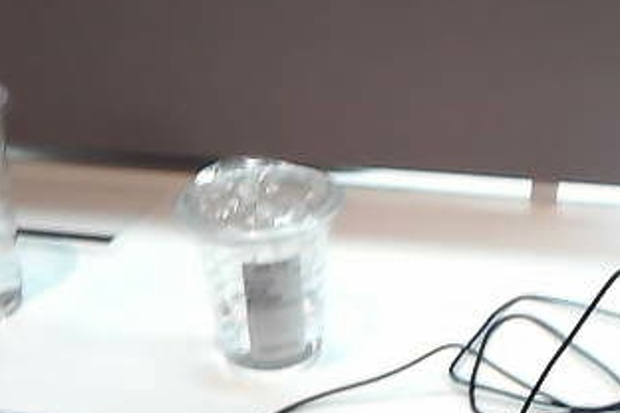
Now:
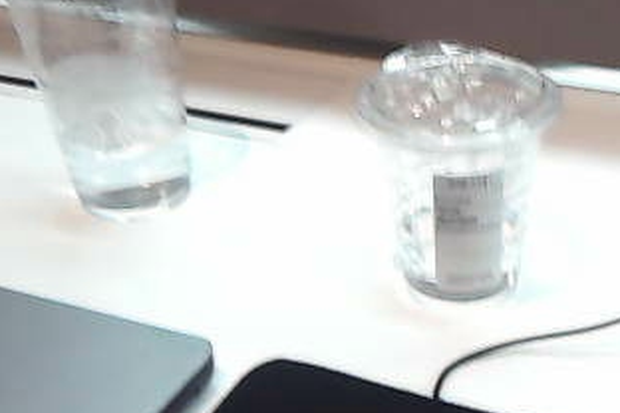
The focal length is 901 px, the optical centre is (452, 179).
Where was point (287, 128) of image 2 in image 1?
[111, 239]
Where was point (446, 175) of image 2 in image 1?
[252, 263]
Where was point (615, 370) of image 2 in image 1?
[399, 409]
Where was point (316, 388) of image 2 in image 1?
out of view
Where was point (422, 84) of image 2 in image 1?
[229, 191]
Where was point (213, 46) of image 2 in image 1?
[35, 170]
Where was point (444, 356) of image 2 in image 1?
out of view
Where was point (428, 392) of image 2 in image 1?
out of view
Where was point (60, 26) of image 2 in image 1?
out of view
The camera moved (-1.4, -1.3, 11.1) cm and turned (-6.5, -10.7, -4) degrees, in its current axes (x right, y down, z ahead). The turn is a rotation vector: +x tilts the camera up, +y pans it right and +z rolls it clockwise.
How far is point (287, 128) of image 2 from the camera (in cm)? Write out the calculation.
Match in image 1: (111, 239)
Lens distortion: small
Corrected for the turn = (111, 239) rotated by (6.5, 10.7, 4) degrees = (293, 119)
Disparity in y = 119 − 128 = -9 px, too small to triangulate
Depth by eye ≈ 62.7 cm
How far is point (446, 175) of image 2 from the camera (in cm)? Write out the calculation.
Match in image 1: (252, 263)
Lens distortion: small
Corrected for the turn = (252, 263) rotated by (6.5, 10.7, 4) degrees = (422, 152)
Disparity in x = 422 − 446 = -24 px
Pixels from centre = 422 − 452 = -30 px
Depth = (focal length × move right − pixels from centre × move ahead) / disparity = (901 × (-1.4) − (-30) × 11.1) / (-24) = (-1261.4 − (-333)) / (-24) = -928.4 / (-24) = 38.7 cm
